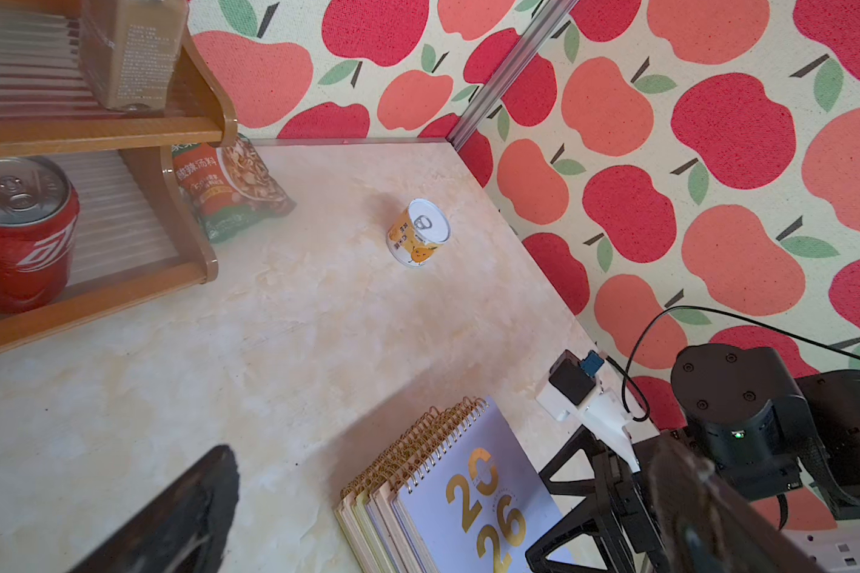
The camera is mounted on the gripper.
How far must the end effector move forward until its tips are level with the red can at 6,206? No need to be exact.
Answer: Roughly 16 cm.
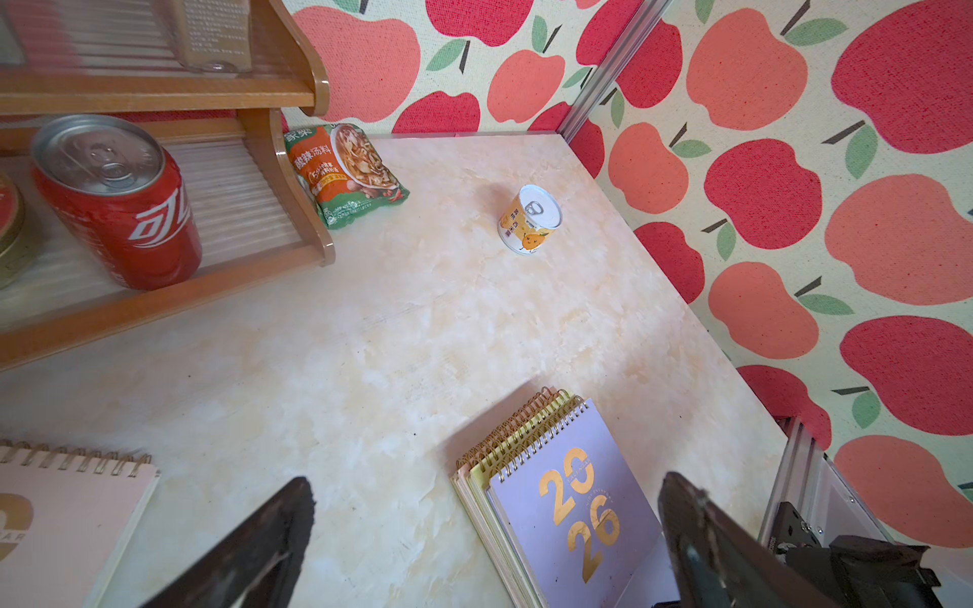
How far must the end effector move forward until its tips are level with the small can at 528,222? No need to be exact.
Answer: Roughly 40 cm.
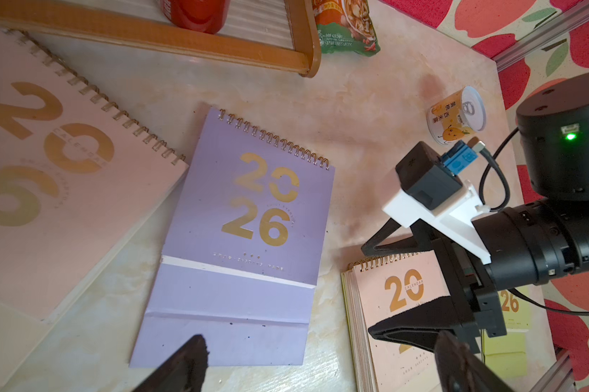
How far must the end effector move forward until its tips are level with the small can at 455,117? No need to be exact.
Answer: Roughly 35 cm.
